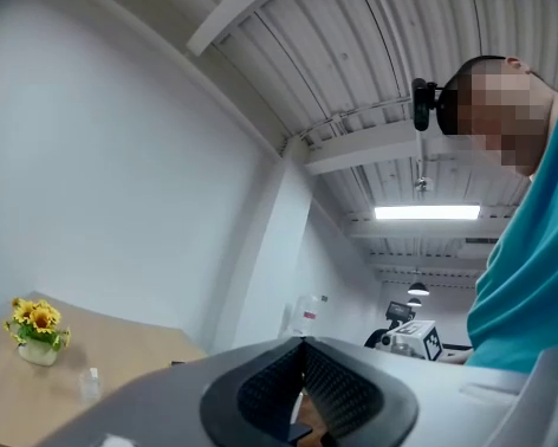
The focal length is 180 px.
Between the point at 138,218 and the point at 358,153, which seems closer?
the point at 138,218

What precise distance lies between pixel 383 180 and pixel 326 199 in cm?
87.2

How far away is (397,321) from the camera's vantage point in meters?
0.603

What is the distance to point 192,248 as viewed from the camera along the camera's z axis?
1.250 meters

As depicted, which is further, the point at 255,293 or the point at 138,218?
the point at 255,293

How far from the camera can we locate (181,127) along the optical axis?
48.41 inches

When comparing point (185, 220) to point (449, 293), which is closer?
point (185, 220)

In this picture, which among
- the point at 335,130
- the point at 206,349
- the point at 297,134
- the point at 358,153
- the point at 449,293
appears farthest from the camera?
the point at 449,293

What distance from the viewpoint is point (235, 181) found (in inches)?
62.57

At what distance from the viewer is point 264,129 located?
1.758 m

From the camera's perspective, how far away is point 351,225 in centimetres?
341.8

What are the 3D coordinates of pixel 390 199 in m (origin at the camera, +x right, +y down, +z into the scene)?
(1.709, -0.422, 2.478)

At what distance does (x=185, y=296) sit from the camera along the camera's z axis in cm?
115.7

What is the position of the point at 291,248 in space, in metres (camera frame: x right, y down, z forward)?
(0.120, 0.246, 1.717)

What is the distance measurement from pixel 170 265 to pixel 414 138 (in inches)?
85.51

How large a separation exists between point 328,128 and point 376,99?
1.933 feet

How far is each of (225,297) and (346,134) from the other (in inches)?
81.04

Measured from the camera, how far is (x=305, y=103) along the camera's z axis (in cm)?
167.6

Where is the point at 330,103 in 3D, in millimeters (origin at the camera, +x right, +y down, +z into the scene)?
(478, -1204, 1599)

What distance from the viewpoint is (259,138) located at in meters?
1.748

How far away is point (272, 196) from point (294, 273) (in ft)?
3.336

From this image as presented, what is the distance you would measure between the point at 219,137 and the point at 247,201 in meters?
0.613

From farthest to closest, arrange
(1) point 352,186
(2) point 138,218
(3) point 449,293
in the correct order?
(3) point 449,293 > (1) point 352,186 > (2) point 138,218
